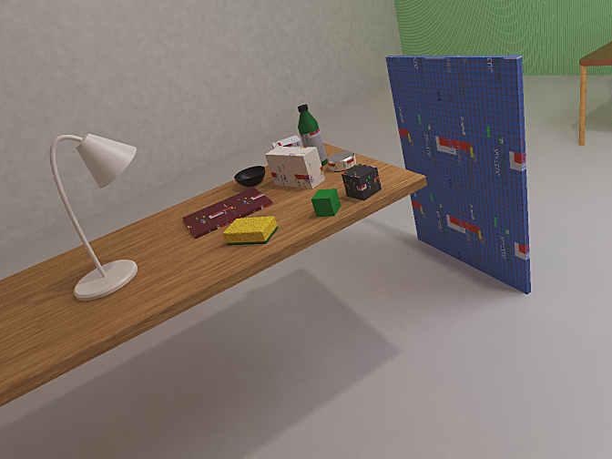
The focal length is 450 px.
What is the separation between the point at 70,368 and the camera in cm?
89.7

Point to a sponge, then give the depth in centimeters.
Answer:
[250,230], 106.8 centimeters

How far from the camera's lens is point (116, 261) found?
1.164 meters

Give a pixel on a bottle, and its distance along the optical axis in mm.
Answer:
(311, 132), 1358 mm

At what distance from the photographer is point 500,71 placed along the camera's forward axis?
121.8 cm

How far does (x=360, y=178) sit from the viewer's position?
109.3 cm

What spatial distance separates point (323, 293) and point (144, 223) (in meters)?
0.787

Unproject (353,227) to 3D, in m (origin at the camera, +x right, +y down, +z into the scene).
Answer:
(0.246, -0.012, 2.278)

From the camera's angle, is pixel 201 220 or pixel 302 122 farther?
pixel 302 122

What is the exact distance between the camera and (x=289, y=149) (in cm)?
130.8

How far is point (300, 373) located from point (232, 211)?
619mm

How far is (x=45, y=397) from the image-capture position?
5.874ft

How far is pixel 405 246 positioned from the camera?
1.995 m

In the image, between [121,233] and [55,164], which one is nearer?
[55,164]

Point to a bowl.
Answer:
[249, 174]

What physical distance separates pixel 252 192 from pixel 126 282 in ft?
1.459

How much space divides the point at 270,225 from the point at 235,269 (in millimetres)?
144

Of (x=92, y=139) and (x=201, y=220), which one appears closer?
(x=92, y=139)

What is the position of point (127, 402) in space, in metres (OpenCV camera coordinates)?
(-0.633, 0.616, 1.632)

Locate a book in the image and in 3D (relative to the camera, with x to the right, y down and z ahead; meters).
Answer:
[226,212], at (-0.222, -0.047, 1.268)

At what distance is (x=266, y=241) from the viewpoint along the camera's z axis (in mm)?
1065
